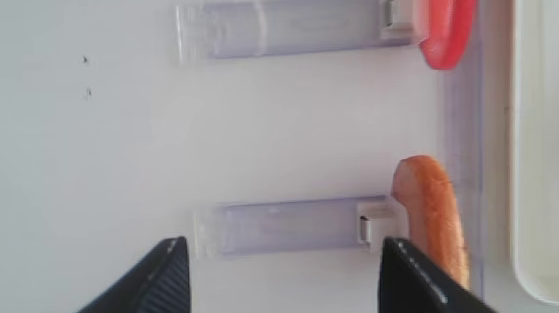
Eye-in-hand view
<question>What's the remaining forward stroke to the slice @ x=423, y=188? Answer in cm.</question>
<answer>11.2 cm</answer>
<question>Which way must you shift to be aligned with the slice @ x=423, y=188: left or right?</question>
<answer>right</answer>
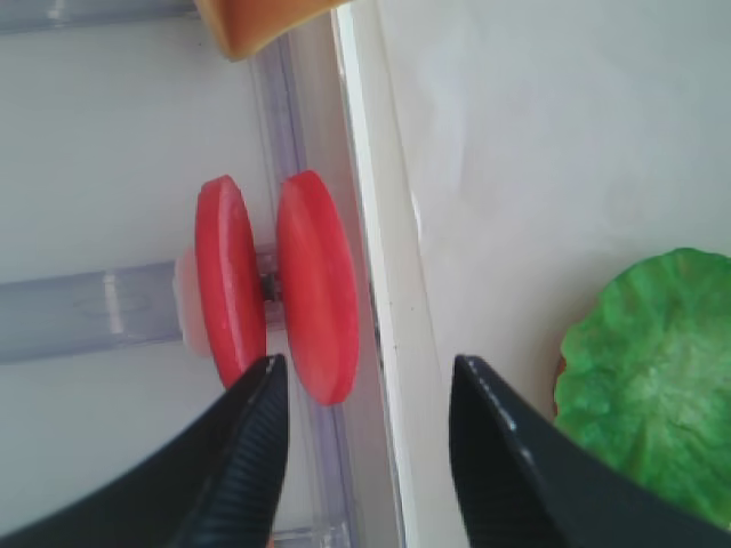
<question>What's the remaining forward stroke to the slice @ x=313, y=251? Answer in cm.</question>
<answer>5.8 cm</answer>
<question>Which way must you shift to be aligned with the slice @ x=313, y=251: left or right?</question>
<answer>left</answer>
